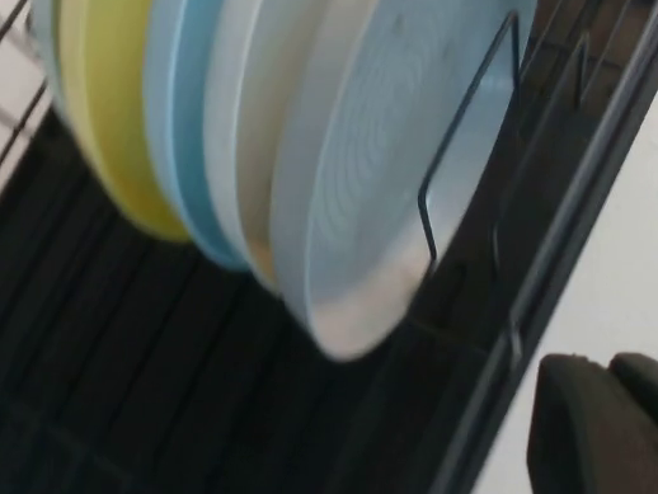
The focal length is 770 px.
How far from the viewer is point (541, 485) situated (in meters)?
0.113

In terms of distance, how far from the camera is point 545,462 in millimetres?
112

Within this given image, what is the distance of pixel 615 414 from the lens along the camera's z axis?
9.8cm

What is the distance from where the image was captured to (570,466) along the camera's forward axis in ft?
0.321

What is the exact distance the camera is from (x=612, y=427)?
0.095m

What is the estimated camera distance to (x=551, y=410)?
0.109 meters

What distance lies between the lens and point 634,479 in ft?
0.278
